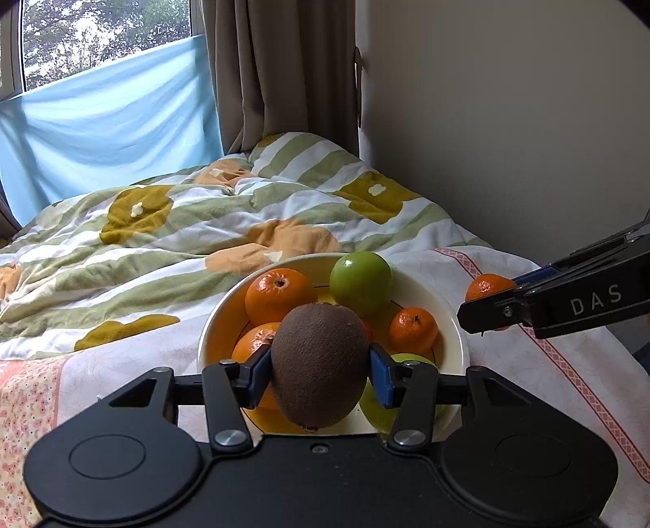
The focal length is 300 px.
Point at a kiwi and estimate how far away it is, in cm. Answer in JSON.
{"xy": [318, 365], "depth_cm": 12.3}
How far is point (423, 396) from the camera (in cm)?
8.0
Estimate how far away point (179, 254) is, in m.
0.658
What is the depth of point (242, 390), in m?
0.100
